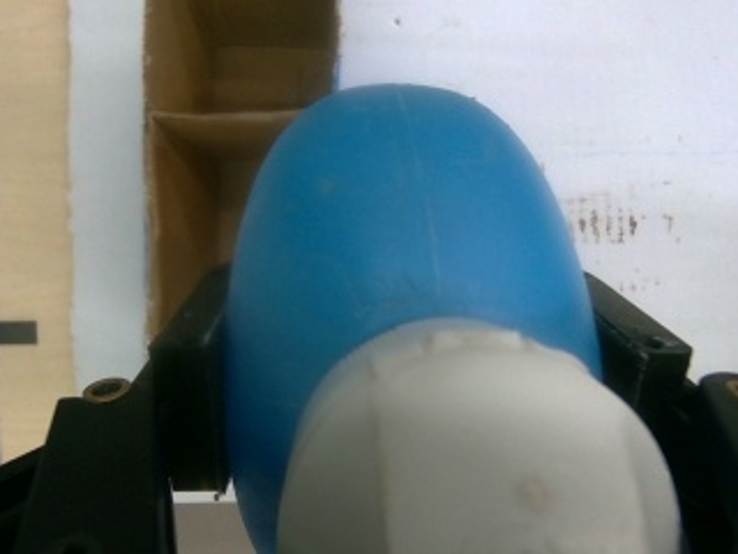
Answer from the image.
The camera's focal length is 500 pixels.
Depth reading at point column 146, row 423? 6.4 cm
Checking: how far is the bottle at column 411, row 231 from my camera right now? 7.4 cm
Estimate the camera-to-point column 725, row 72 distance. 44.6 cm
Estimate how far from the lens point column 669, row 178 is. 44.7 cm
